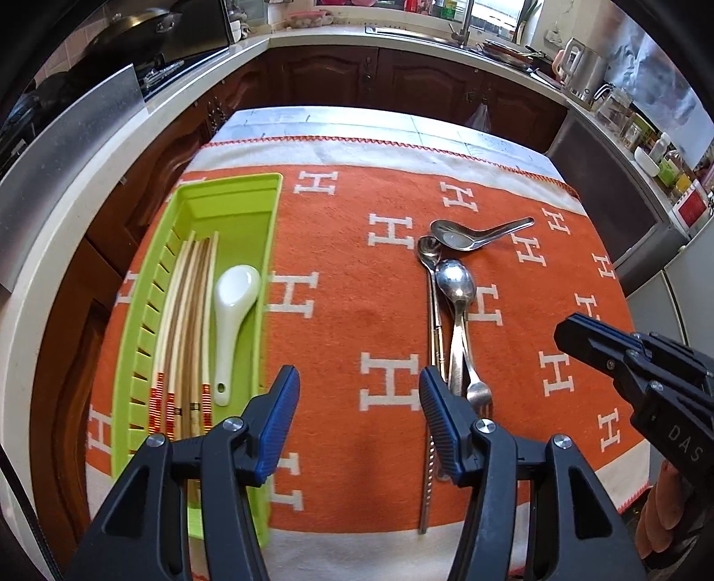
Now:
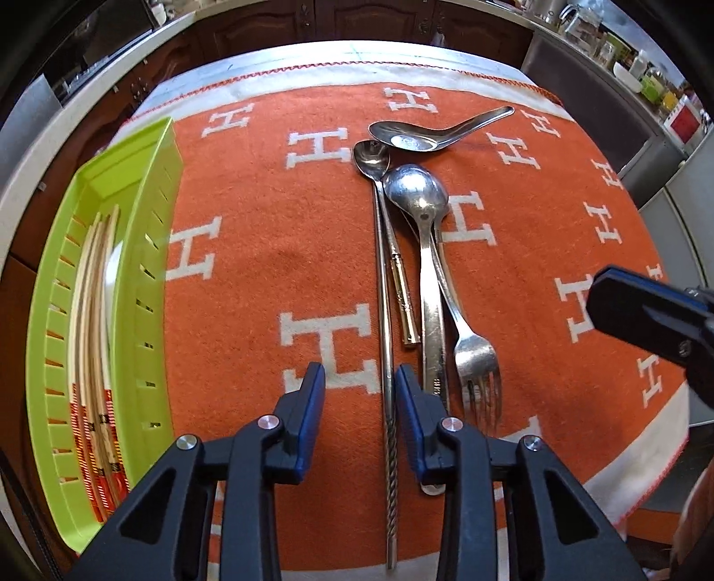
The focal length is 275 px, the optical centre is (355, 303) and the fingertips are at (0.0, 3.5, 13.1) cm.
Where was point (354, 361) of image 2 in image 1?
[405, 389]
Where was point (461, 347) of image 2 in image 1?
[471, 388]
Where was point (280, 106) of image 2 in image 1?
[360, 182]
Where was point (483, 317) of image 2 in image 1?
[487, 373]
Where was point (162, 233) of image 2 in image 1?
[267, 272]
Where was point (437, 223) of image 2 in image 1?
[466, 307]
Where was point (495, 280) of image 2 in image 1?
[498, 349]
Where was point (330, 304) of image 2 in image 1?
[395, 351]
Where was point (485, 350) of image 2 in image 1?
[486, 391]
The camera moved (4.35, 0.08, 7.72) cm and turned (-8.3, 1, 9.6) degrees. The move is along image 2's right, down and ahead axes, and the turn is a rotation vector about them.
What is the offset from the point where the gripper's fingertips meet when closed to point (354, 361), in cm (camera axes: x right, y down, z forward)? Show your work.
Match in image 1: (405, 389)
Lens distortion: too large to triangulate
Depth by eye: about 13.0 cm
Right of the camera = (x - centre x) * depth / focal length = (354 - 355) * 13.0 / 275 = 0.0 cm
Down from the camera = (y - centre y) * depth / focal length = (361 - 303) * 13.0 / 275 = 2.7 cm
From the fingertips = (right, down, depth) - fingertips = (0.0, 2.7, 13.0) - (0.0, 3.5, 13.1) = (0.0, -0.8, -0.1) cm
Between the fingers? yes
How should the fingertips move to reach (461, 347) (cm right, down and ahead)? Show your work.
Match in image 1: (471, 388)
Lens distortion: too large to triangulate
Depth by eye: about 11.6 cm
Right of the camera: about 4.8 cm
Down from the camera: about 2.0 cm
From the fingertips = (right, down, depth) - fingertips = (4.8, 2.0, 11.6) - (0.0, 3.5, 13.1) = (4.8, -1.5, -1.5) cm
Between the fingers? no
